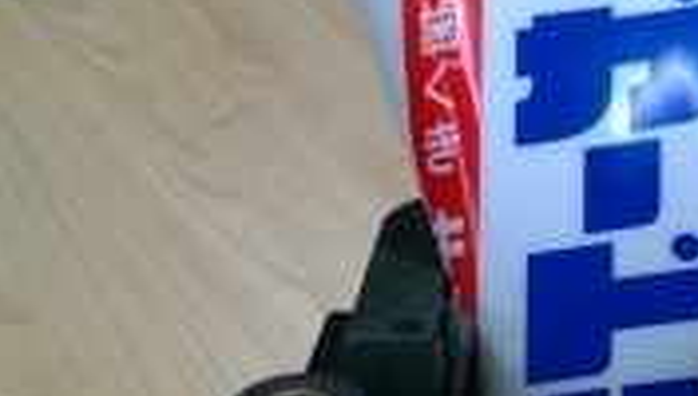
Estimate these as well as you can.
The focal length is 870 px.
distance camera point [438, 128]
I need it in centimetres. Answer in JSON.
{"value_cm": 7.7}
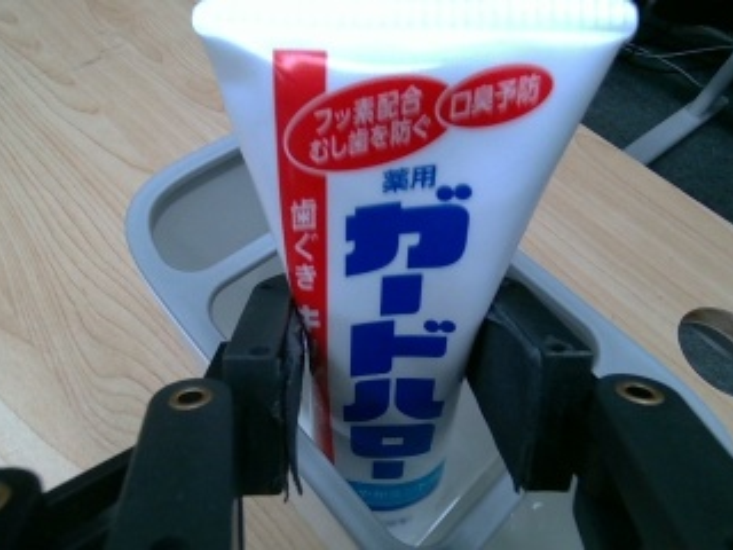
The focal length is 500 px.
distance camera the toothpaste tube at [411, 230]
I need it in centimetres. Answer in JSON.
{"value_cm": 6.9}
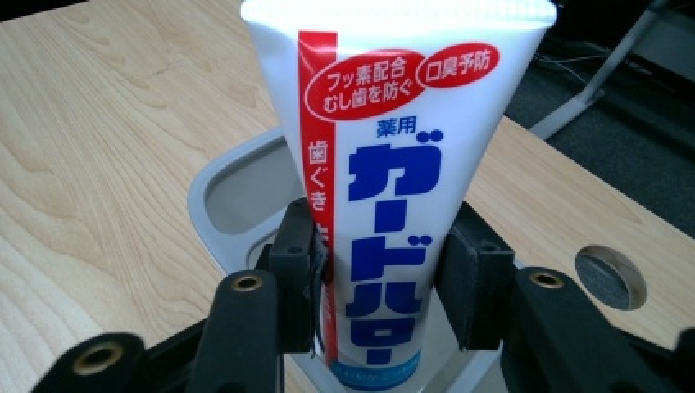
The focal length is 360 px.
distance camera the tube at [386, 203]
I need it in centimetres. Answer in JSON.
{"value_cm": 7.4}
